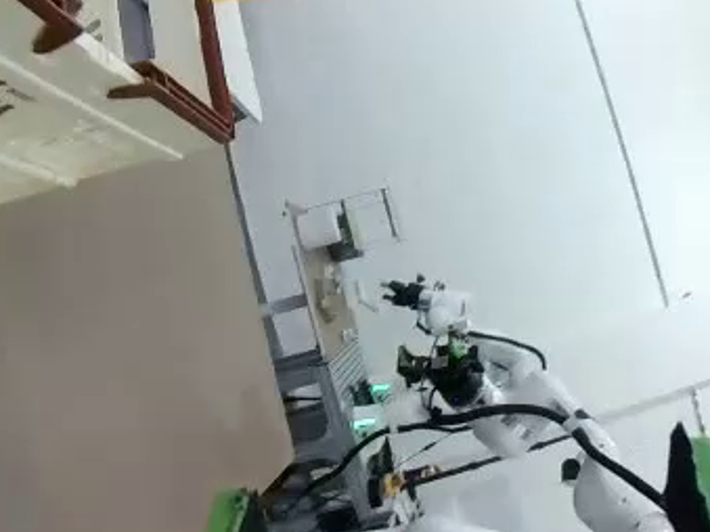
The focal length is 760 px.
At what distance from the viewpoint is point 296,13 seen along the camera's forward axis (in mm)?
4395

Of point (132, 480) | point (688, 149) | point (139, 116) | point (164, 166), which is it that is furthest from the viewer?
point (688, 149)

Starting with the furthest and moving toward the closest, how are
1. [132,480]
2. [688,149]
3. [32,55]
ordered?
1. [688,149]
2. [132,480]
3. [32,55]

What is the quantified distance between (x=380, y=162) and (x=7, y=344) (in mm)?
3880

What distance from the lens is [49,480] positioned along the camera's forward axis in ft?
1.696

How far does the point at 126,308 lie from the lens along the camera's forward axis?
74.3cm

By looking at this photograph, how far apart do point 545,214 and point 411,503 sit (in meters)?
1.808

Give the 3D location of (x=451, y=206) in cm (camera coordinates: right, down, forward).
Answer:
(53.8, -33.3, 423.5)

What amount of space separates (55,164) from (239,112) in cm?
123.5

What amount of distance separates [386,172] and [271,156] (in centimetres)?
70.3

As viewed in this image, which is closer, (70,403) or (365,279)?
(70,403)

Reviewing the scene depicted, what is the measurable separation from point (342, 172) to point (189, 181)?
10.955 ft

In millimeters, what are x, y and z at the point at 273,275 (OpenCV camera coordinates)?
(-494, 60, 4575)

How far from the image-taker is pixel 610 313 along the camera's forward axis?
405.8 centimetres

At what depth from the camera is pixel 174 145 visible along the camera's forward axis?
46.4 cm

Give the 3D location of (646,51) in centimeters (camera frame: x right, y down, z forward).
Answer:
(163.8, -121.1, 397.0)

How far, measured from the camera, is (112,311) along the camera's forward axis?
710mm

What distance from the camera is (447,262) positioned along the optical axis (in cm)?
424.9

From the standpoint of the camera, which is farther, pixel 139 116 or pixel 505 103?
pixel 505 103

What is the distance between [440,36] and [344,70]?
0.595m

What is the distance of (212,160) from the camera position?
1211 mm

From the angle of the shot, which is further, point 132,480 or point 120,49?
point 132,480

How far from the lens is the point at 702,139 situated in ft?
12.862
